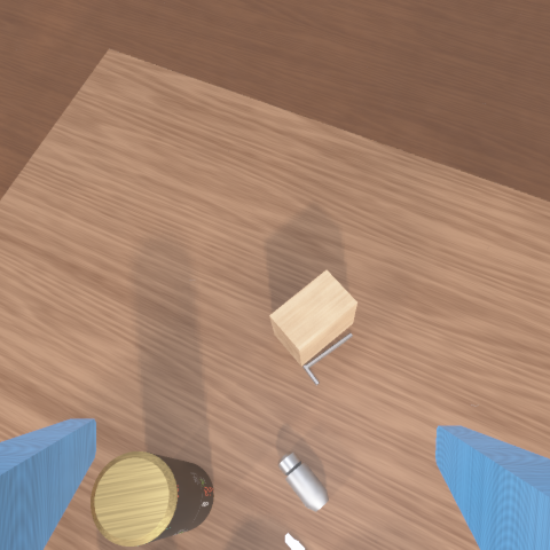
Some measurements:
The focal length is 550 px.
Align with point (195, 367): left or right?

left

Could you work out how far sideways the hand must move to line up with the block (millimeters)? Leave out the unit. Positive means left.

-36

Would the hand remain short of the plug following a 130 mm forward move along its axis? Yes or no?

yes

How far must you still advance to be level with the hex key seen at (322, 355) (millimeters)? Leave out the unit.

322

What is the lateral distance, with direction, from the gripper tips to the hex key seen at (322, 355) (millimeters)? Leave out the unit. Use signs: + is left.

-47

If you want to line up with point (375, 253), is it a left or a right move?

right

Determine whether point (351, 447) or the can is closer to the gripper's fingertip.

can

